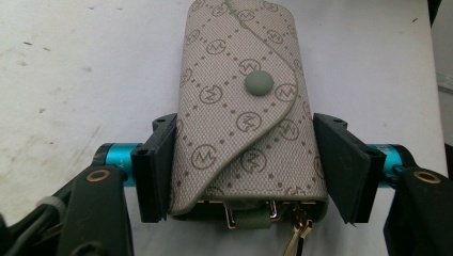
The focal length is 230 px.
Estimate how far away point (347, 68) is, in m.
0.138
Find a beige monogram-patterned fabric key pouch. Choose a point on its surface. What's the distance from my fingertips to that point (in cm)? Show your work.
Where the fingertips would meet: pixel (246, 143), depth ~ 11.4 cm
Beige monogram-patterned fabric key pouch: pixel (247, 162), depth ~ 7.6 cm
Forward = object depth - fingertip depth = 7.6 - 11.4 = -3.8 cm
Right of the fingertips ~ -0.3 cm
Down from the fingertips ~ 0.4 cm
Total distance = sqrt(forward**2 + right**2 + down**2) = sqrt((-3.8)**2 + (-0.3)**2 + 0.4**2) = 3.8 cm
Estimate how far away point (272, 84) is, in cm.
8.0
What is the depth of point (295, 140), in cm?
8.1
